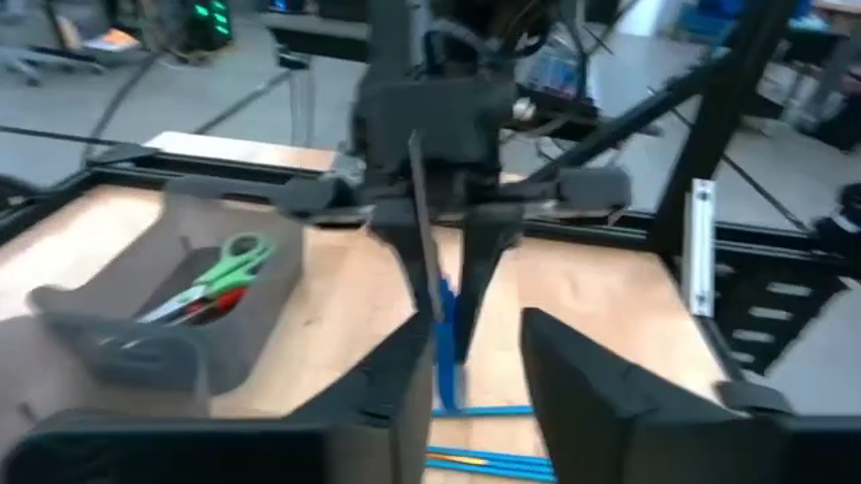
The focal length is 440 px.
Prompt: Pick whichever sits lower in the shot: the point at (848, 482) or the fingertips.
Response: the point at (848, 482)

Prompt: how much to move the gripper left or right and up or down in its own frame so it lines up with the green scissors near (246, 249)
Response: 204 millimetres left / 101 millimetres down

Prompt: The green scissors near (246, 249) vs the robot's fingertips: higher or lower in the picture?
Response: higher

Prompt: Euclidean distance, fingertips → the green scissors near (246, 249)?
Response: 395 millimetres

